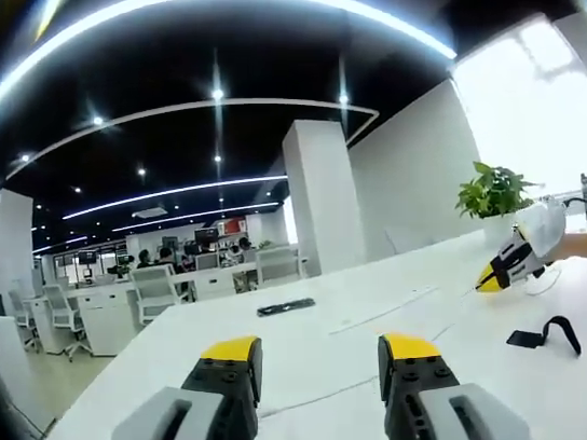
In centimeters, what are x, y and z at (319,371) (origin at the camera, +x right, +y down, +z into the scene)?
(2.9, 19.0, 24.1)

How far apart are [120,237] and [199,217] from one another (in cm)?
238.1

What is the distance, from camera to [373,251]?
3.686 meters

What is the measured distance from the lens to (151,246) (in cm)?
490.2

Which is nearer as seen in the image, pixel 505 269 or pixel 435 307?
pixel 505 269

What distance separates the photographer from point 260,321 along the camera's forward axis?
0.489m

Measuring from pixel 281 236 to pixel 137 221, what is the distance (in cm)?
376.6

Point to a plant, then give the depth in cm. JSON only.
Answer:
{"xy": [493, 190], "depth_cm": 60.4}

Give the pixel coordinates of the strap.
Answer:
[565,327]

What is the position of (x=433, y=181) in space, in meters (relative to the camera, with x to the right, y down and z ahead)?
(1.721, -0.505, 2.434)

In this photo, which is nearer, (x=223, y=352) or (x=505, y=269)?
(x=223, y=352)

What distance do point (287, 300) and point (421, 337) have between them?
44.9 cm

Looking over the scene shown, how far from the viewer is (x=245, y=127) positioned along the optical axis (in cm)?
321.6

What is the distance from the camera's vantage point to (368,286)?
61.1cm

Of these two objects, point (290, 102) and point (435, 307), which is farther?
point (290, 102)

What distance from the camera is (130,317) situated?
165.4 centimetres

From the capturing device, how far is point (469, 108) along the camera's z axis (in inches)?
70.54

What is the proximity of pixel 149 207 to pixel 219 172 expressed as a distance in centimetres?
218.6

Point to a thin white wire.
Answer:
(325,396)

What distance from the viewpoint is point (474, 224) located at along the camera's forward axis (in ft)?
6.314
